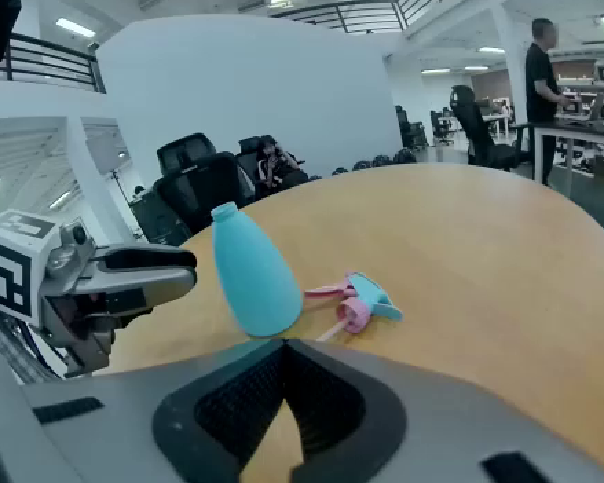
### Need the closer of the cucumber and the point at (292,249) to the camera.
I don't see the cucumber anywhere in the frame.

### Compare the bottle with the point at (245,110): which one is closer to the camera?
The bottle

